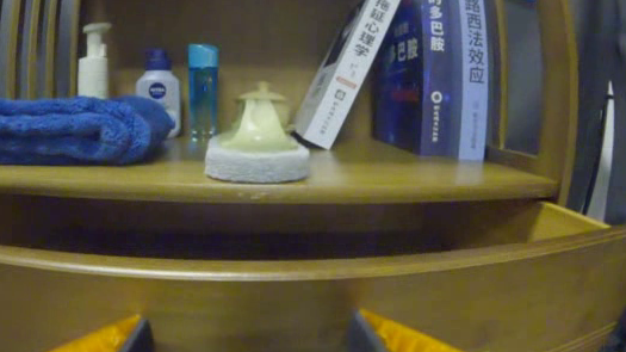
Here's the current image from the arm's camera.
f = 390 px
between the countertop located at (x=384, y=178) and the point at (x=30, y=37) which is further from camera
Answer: The point at (x=30, y=37).
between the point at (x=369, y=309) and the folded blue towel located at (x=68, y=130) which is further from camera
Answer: The folded blue towel located at (x=68, y=130).
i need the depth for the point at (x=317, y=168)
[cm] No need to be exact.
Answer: ~32 cm.
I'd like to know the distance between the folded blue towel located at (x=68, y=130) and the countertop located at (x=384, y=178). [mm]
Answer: ~253 mm.
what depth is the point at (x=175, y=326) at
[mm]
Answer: ~134 mm.
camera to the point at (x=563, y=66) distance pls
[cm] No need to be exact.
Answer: ~27 cm.
